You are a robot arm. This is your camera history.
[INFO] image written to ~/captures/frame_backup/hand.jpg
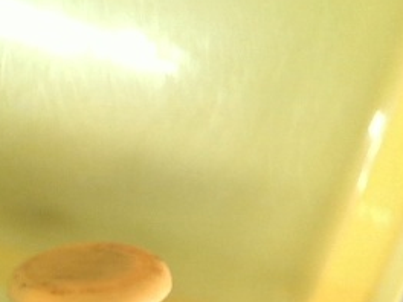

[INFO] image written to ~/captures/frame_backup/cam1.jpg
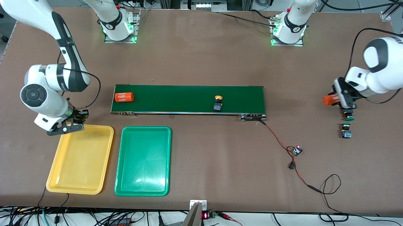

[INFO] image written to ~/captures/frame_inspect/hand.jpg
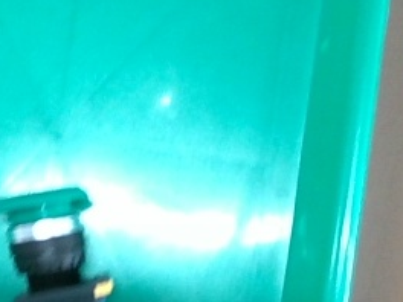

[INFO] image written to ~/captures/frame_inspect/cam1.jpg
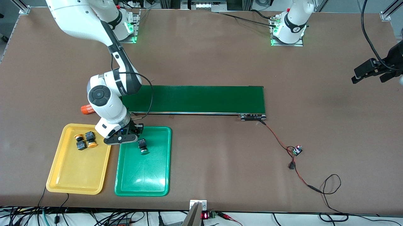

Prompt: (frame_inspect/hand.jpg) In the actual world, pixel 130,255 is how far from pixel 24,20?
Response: Straight line: 11.2 centimetres.

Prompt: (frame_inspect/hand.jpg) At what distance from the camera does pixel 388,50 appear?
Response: The depth is 27.7 centimetres.

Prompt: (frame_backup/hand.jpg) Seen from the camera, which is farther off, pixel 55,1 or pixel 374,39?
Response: I think pixel 374,39.

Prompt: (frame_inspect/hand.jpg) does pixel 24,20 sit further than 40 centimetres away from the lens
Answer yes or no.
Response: no

